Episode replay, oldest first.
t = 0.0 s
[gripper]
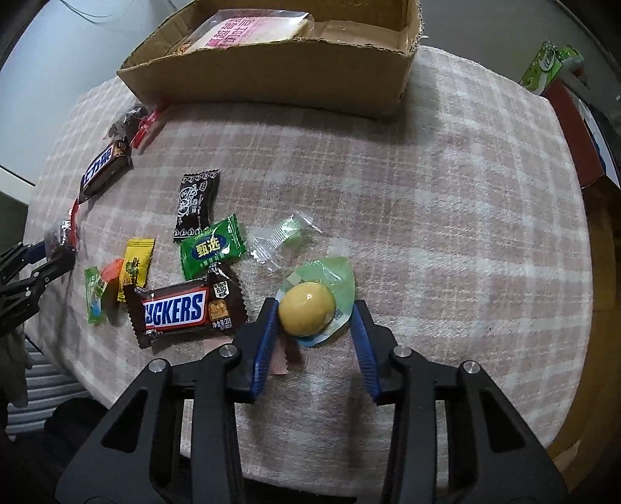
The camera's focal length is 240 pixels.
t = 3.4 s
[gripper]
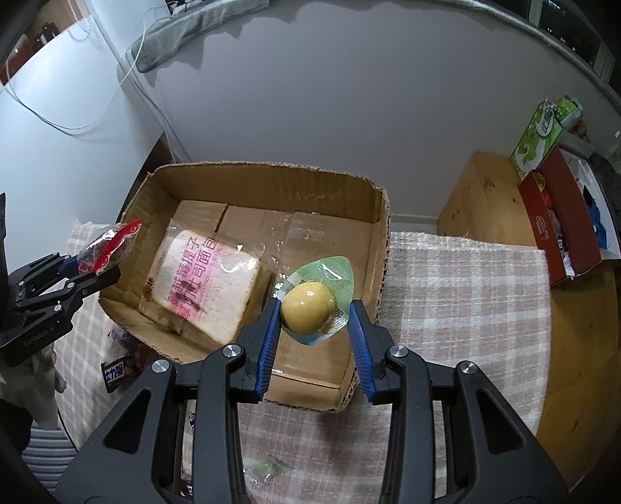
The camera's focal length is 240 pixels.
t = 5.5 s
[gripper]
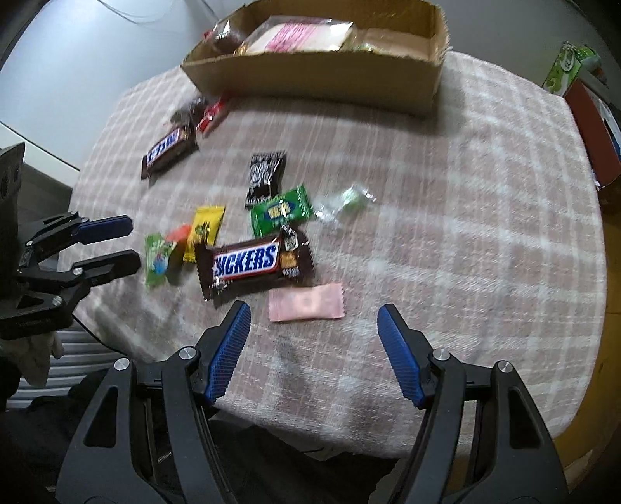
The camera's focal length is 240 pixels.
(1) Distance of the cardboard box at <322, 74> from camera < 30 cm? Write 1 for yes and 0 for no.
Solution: 1
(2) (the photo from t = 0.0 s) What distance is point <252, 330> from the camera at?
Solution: I'd say 8.9 cm.
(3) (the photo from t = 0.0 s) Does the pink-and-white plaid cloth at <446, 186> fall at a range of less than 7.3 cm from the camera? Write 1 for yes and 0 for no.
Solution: 0
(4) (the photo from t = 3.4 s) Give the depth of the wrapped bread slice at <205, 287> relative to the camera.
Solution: 18.2 cm or so.
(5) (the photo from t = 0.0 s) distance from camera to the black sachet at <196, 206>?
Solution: Around 13.7 cm.
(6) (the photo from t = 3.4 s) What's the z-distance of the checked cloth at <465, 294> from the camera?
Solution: About 18.6 cm from the camera.
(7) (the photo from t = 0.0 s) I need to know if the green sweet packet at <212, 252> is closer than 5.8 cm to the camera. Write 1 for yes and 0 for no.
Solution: 0
